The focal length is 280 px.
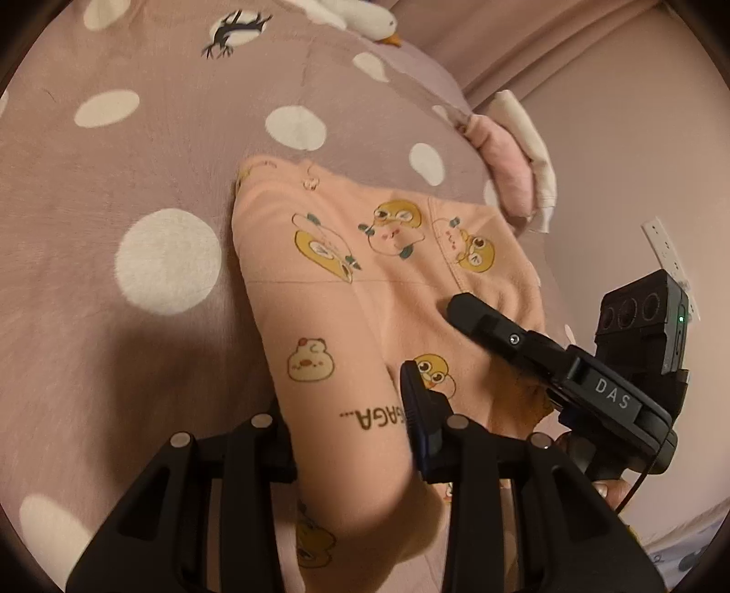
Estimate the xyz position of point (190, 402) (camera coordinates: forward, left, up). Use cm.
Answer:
(10.6, 8.3, -4.9)

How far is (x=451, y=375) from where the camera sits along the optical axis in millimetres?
131

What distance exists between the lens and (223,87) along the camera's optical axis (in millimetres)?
194

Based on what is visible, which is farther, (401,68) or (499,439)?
(401,68)

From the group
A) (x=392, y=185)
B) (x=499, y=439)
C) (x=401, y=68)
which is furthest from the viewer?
(x=401, y=68)

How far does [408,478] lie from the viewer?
65mm

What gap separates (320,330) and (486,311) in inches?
3.46

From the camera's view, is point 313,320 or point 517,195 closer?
point 313,320

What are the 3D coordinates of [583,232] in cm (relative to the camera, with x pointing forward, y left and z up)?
(82.4, -84.6, 25.8)

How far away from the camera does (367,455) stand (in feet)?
0.212

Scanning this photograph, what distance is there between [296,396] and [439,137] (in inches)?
17.11

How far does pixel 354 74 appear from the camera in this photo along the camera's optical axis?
279 mm

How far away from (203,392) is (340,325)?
8.2cm

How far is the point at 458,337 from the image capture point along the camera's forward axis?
0.136 meters

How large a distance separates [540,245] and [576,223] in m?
0.427

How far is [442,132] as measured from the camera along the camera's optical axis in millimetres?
383

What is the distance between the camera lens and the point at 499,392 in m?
0.128

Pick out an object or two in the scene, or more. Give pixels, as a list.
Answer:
- wall socket (666,256)
- dotted mauve bedspread (137,136)
- small peach garment (365,282)
